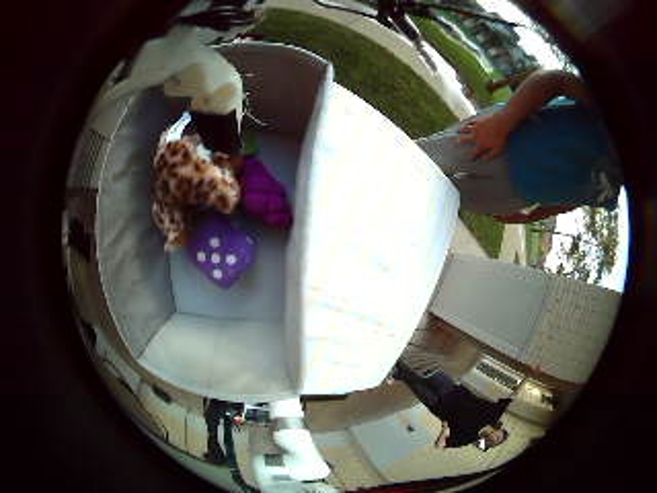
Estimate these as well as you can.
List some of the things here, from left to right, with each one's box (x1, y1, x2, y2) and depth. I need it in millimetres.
- purple dice: [187, 214, 255, 290]; 150 mm
- purple plush toy: [240, 156, 292, 228]; 174 mm

